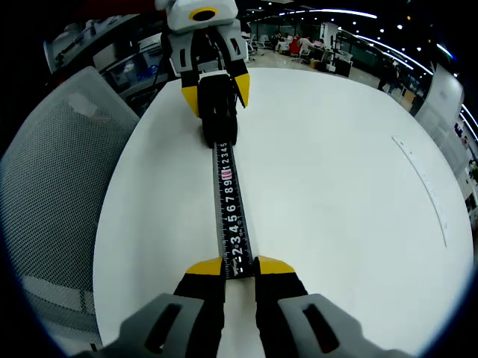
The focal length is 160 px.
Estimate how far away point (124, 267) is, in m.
0.12
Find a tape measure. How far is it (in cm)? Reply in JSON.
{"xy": [237, 256], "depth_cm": 11.8}
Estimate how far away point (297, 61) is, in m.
3.50
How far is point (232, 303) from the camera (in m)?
0.10
